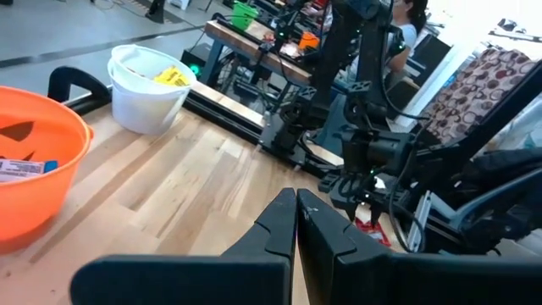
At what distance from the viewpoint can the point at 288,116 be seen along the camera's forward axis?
2.147 ft

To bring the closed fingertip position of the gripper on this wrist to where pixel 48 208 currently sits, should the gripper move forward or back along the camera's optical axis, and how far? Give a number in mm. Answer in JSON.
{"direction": "forward", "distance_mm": 164}

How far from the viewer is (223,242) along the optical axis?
40.8 cm

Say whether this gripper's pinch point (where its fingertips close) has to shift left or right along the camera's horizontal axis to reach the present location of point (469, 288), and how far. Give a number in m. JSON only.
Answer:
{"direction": "right", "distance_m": 0.016}

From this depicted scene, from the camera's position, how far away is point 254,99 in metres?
2.84

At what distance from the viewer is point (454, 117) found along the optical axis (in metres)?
3.08

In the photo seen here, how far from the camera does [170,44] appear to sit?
3.42 metres

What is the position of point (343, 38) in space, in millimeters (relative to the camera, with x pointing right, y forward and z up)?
(147, 568, 242)

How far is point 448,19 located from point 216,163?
217.82 inches

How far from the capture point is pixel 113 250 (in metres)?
0.33

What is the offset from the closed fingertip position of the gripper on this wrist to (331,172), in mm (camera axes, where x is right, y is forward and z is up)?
(138, 584, -25)

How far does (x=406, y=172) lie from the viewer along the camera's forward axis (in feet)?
1.49

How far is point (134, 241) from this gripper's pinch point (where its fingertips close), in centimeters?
31.4

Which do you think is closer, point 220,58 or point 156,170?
point 156,170

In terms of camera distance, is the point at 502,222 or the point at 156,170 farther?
the point at 502,222

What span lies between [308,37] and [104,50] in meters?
1.89

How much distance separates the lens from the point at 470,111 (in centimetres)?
292.2

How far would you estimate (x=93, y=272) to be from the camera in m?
0.03

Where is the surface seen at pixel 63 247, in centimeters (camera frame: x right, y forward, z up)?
(-23.3, 30.2, -10.3)

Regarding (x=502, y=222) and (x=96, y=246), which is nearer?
(x=96, y=246)

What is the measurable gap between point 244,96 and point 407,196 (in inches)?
90.27

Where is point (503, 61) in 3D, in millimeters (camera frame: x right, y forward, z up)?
(2452, 2883, 993)

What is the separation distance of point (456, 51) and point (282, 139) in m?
5.36

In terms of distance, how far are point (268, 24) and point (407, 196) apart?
71.87 inches

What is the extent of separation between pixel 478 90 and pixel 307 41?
213.8 centimetres

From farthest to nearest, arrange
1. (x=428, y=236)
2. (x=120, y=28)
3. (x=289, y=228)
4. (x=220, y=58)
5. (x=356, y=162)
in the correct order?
(x=120, y=28) → (x=220, y=58) → (x=428, y=236) → (x=356, y=162) → (x=289, y=228)

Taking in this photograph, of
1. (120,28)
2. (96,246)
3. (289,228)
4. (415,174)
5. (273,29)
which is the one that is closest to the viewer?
(289,228)
